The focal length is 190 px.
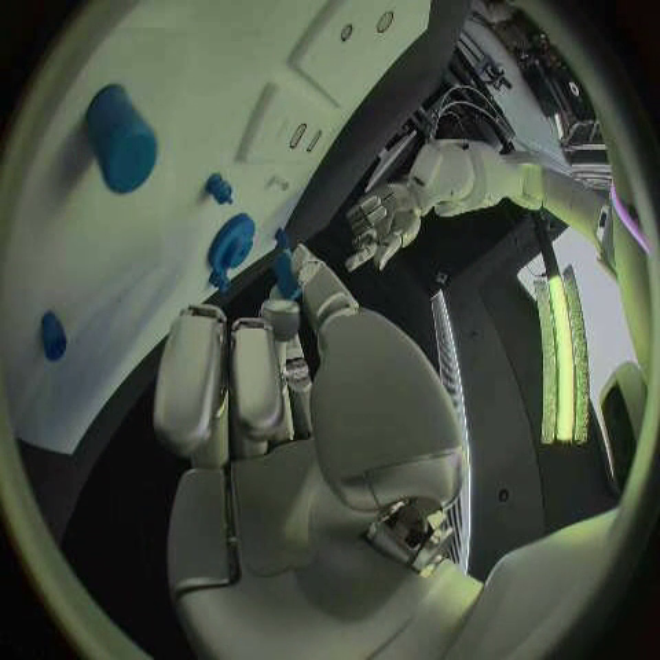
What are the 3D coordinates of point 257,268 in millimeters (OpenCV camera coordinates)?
(-133, -96, 347)

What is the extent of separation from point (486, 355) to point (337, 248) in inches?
64.56

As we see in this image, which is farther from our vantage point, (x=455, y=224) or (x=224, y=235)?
(x=455, y=224)

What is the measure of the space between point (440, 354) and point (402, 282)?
79.0 cm

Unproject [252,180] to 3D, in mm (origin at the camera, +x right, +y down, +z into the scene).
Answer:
(-67, -110, 142)

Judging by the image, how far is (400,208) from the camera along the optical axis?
0.827 feet

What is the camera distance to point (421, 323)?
1863 mm

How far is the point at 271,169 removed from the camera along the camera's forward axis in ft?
0.505

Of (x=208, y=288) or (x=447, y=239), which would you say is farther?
(x=447, y=239)

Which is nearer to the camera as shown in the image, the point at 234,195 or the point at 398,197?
the point at 234,195

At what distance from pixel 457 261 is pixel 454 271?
130 mm

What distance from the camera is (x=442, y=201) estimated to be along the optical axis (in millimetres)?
232

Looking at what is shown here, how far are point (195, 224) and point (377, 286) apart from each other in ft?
4.991

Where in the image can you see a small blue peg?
(285,274)

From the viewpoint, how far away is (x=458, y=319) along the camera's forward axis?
1981 millimetres

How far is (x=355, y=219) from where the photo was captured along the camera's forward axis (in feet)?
0.828

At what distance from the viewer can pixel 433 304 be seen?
253.7 cm

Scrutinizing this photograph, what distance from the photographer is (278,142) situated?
12.1cm
